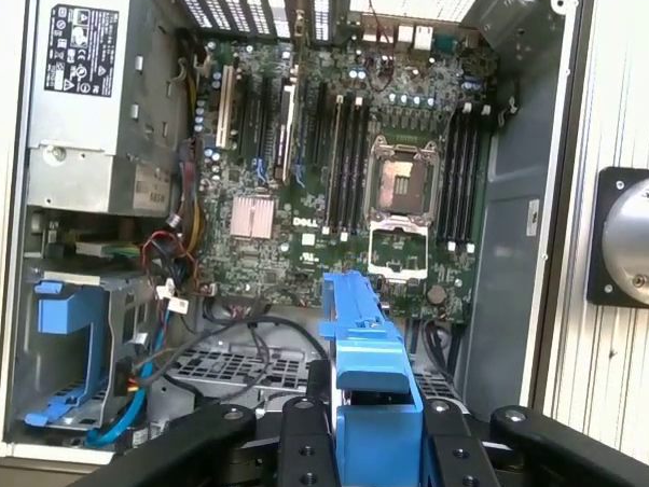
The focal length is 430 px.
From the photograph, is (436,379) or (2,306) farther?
(436,379)

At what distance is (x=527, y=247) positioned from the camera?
0.362 metres

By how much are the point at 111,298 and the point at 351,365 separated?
0.943 ft

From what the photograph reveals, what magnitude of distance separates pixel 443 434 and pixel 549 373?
27.2 cm

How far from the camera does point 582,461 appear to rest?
0.092m

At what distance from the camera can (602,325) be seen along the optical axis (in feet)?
1.668

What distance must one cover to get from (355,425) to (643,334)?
21.92 inches

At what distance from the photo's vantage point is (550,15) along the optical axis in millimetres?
337

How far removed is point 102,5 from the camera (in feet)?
1.041

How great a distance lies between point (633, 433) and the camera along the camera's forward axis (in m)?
0.511

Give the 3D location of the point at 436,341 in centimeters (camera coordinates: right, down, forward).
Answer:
(12.8, 11.3, 49.0)

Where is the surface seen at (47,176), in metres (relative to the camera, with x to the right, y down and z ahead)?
(-0.211, -0.051, 0.323)

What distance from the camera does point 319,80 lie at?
0.467 m

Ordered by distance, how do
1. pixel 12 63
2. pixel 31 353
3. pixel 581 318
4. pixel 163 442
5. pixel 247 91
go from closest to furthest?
pixel 163 442, pixel 12 63, pixel 31 353, pixel 247 91, pixel 581 318

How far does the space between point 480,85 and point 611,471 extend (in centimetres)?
44.7

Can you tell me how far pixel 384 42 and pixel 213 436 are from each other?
45.2 cm

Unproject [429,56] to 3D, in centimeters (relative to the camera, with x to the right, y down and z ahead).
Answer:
(11.4, -20.2, 46.2)

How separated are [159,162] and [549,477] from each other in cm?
39.2

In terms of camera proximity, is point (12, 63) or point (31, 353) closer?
point (12, 63)

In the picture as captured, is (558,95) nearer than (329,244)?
Yes

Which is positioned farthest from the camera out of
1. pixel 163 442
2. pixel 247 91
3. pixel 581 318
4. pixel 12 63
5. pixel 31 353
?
pixel 581 318

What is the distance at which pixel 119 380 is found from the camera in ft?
1.170

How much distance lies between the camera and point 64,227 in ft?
1.196
